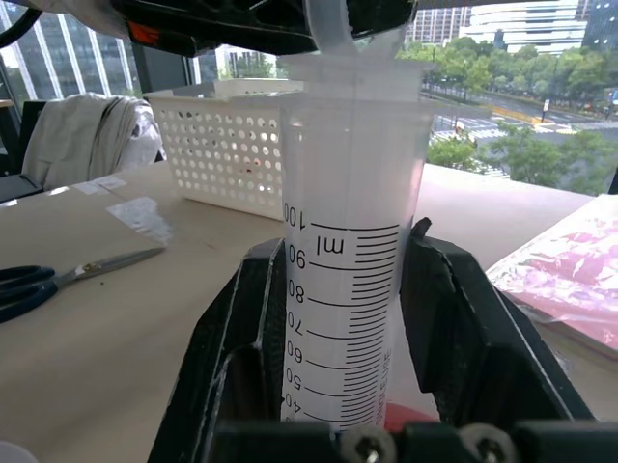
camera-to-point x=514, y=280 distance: 0.30 meters
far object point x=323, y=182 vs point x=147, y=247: point x=147, y=247
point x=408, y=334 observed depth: 0.09 meters
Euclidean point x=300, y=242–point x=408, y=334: 0.03 meters
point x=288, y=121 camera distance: 0.08 meters
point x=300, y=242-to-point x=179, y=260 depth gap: 0.28 meters
